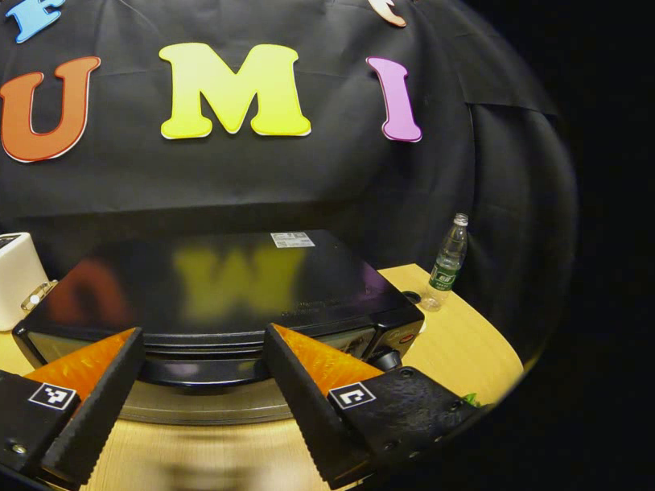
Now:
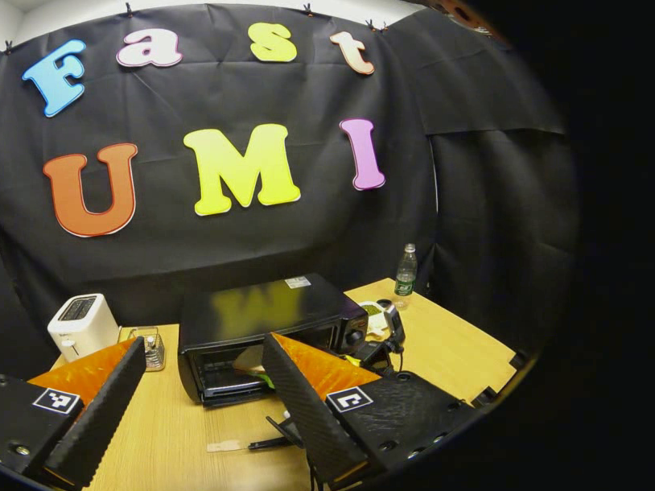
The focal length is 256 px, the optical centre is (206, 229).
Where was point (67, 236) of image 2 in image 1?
[9, 161]
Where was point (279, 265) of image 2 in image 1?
[274, 220]
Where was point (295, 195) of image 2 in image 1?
[304, 128]
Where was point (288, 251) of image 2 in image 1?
[287, 202]
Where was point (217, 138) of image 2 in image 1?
[203, 51]
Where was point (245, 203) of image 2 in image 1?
[232, 128]
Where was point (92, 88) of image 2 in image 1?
[69, 13]
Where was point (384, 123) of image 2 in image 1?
[419, 76]
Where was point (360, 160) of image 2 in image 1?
[391, 104]
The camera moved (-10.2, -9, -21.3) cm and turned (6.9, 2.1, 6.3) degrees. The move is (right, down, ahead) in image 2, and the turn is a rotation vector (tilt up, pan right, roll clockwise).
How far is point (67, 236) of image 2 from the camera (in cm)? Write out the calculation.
In image 1: (9, 161)
Lens distortion: too large to triangulate
Estimated depth ≈ 68.6 cm
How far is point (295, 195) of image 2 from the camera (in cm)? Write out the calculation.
In image 1: (304, 128)
Lens distortion: too large to triangulate
Estimated depth ≈ 74.9 cm
